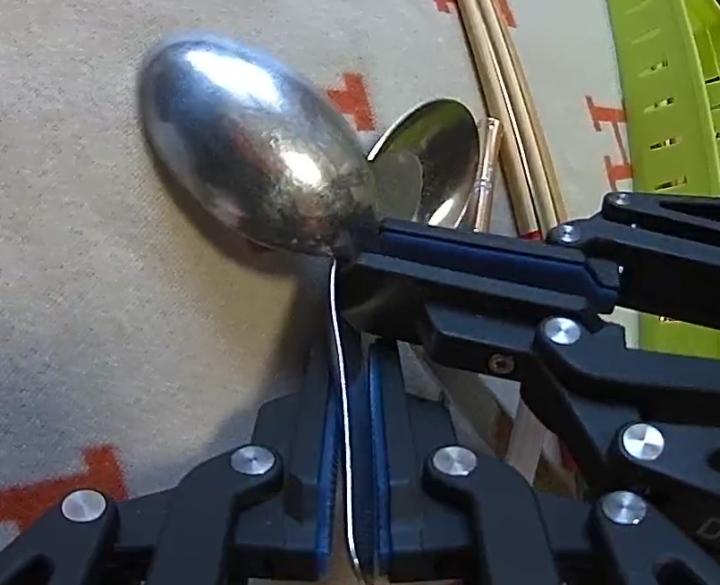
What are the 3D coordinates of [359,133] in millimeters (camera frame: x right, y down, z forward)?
(0, -42, 143)

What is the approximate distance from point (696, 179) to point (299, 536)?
223mm

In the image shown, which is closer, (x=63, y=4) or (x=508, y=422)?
(x=63, y=4)

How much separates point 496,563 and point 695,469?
36mm

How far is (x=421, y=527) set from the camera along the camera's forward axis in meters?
0.073

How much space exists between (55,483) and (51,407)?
0.63 inches

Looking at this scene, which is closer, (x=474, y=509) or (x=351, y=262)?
(x=474, y=509)

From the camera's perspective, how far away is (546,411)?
9.4cm

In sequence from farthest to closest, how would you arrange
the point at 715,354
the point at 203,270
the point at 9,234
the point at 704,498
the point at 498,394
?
the point at 715,354 → the point at 498,394 → the point at 203,270 → the point at 9,234 → the point at 704,498

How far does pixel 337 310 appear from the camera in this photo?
114mm

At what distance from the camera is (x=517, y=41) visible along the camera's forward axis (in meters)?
0.193

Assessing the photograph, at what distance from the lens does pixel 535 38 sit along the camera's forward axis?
201 mm

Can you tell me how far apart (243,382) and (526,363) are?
6.1 centimetres

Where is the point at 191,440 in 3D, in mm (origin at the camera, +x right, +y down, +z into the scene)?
(-36, 33, 112)

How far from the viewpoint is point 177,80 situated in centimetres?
10.3

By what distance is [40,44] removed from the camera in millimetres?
94

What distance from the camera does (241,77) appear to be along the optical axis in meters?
0.105

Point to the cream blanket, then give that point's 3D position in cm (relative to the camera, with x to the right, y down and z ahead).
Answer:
(30, 107), at (-6.8, -3.5, 9.3)
